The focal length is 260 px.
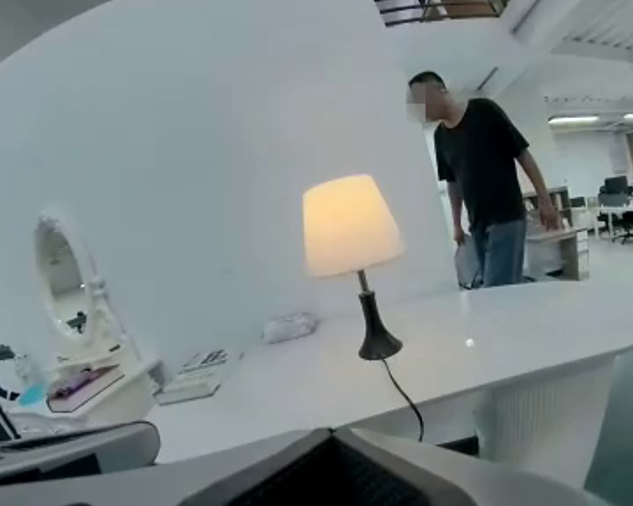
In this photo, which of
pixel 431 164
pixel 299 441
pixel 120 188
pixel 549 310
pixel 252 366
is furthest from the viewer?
pixel 120 188

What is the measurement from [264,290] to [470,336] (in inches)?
26.22

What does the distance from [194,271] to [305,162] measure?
56.2 centimetres

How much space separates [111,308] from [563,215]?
4.750 meters

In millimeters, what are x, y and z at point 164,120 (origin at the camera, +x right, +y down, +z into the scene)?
(-584, -530, 940)

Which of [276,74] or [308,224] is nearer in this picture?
[308,224]

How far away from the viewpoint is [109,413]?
722 millimetres

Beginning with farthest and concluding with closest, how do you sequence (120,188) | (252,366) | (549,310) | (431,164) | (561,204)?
1. (561,204)
2. (120,188)
3. (431,164)
4. (252,366)
5. (549,310)

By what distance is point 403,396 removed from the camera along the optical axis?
1.186 feet

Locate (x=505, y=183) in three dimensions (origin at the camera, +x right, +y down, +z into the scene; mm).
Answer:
(940, -384, 1175)

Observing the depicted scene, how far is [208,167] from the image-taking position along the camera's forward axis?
92.2 cm

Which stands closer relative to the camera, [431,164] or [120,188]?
[431,164]

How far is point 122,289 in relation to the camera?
1.044m

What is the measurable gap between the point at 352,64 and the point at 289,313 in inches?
34.39

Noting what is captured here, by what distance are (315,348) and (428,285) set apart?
42.4 cm

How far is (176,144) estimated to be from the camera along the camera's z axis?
0.938 meters

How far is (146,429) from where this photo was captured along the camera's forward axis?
129mm

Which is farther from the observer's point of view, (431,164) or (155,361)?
(155,361)

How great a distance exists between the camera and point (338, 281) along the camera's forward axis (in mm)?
868

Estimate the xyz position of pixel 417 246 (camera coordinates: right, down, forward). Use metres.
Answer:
(0.320, -0.026, 0.818)

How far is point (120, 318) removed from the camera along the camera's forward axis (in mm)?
1062

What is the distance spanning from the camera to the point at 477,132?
3.879ft

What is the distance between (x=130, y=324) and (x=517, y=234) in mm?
1934
